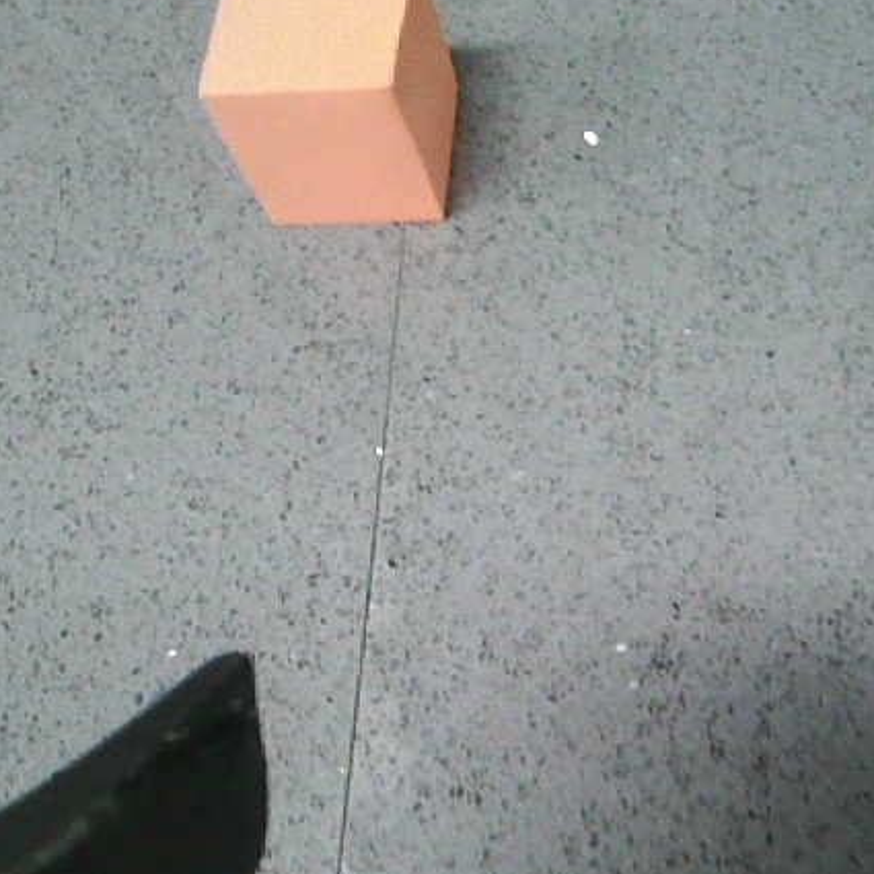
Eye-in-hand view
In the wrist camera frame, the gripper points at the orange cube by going up.
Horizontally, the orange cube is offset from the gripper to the left.
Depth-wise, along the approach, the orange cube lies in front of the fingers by 217 mm.
